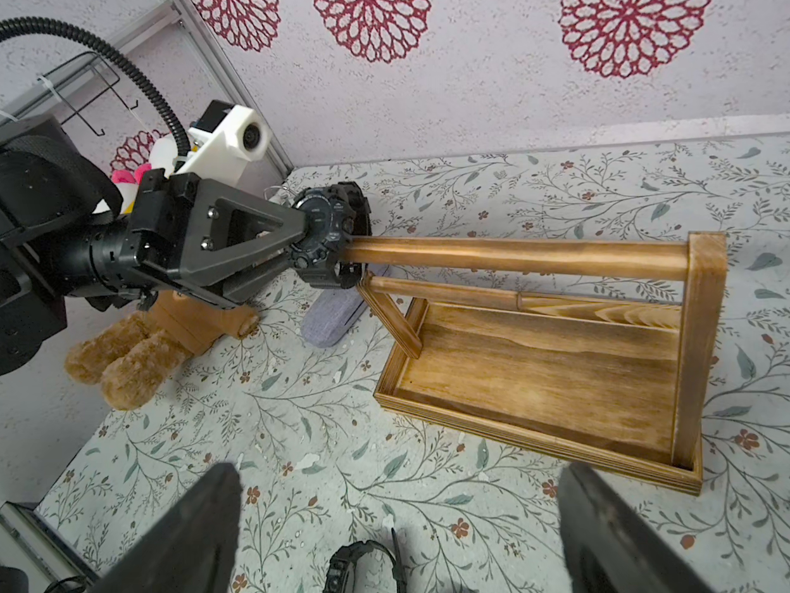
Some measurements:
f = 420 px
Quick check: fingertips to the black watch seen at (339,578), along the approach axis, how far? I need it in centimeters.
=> Approximately 13.5 cm.
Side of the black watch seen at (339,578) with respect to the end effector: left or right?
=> That's left.
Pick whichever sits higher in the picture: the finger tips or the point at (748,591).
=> In the picture, the finger tips appear higher than the point at (748,591).
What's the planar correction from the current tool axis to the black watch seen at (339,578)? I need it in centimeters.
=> It's 5.2 cm to the left and 29.3 cm down in the gripper's frame.
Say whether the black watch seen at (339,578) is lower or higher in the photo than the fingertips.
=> The black watch seen at (339,578) is lower in the photo.
